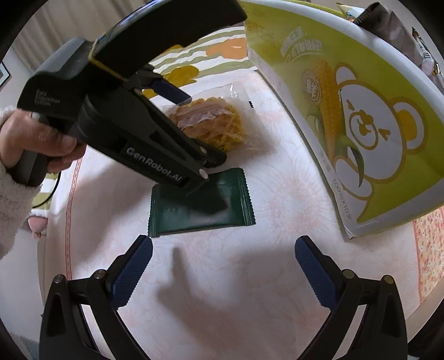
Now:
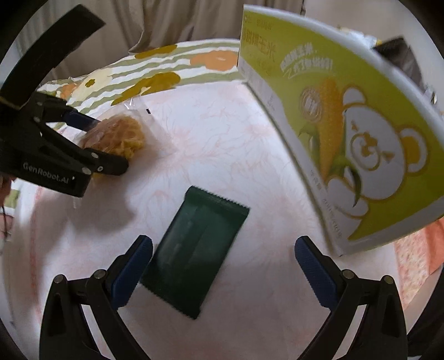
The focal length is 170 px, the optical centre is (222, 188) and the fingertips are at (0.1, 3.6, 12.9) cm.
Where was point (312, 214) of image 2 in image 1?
[325, 195]
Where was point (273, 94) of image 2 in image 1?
[280, 80]
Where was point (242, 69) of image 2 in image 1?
[252, 58]
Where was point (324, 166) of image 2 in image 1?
[330, 147]
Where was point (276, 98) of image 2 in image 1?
[282, 83]
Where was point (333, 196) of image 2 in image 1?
[341, 177]
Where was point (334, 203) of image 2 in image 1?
[342, 184]
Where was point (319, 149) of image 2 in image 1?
[324, 131]
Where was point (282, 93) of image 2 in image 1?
[286, 78]
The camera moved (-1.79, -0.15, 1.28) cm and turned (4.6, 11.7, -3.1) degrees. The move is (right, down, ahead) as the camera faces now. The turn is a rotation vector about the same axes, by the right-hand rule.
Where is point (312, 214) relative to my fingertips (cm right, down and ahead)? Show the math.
Same point in image 1: (325, 195)
Lens distortion: significant, but it mostly cancels in the depth
Without the rotation = (325, 195) rotated by (-4.6, -11.7, 3.1) degrees = (282, 212)
Shift in x = 282 − 312 = -30 px
Pixels from centre = 282 − 222 = 60 px
Depth = (focal length × move right − pixels from centre × move ahead) ÷ shift = (170 × (-1.79) − 60 × 1.28) ÷ (-30) = (-304.3 − 76.8) ÷ (-30) = -381.1 ÷ (-30) = 12.7 cm
Right of the camera ≈ 7.6 cm
Down from the camera ≈ 2.1 cm
From the fingertips = (right, down, depth) − fingertips = (7.6, 2.1, 12.7) − (0.1, 3.6, 12.9) = (7.5, -1.5, -0.2) cm
Between the fingers? no
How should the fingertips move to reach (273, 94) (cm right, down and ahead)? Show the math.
Same point in image 1: (280, 80)
Lens distortion: too large to triangulate
Depth by eye ≈ 15.7 cm
Right of the camera ≈ 5.5 cm
Down from the camera ≈ -10.2 cm
From the fingertips = (right, down, depth) − fingertips = (5.5, -10.2, 15.7) − (0.1, 3.6, 12.9) = (5.4, -13.8, 2.8) cm
Between the fingers? no
